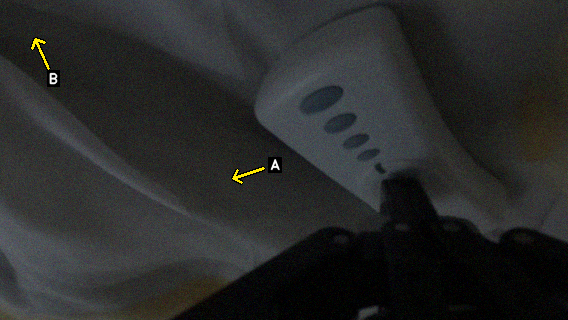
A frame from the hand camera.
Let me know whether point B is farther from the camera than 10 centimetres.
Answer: Yes.
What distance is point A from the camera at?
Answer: Roughly 18.1 centimetres.
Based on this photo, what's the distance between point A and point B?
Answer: About 8.6 centimetres, straight-line.
